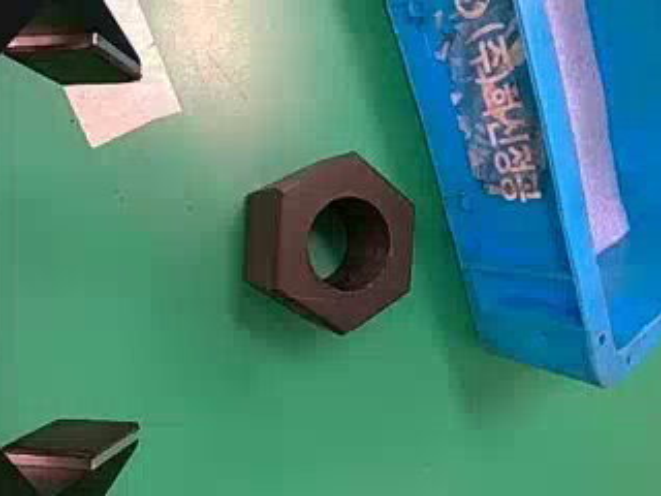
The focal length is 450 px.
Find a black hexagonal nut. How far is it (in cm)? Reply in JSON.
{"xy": [339, 300], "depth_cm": 23.5}
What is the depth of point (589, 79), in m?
0.394
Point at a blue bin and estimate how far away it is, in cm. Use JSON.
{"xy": [577, 96], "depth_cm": 38.6}
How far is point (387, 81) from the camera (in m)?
0.301
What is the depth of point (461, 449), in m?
0.352
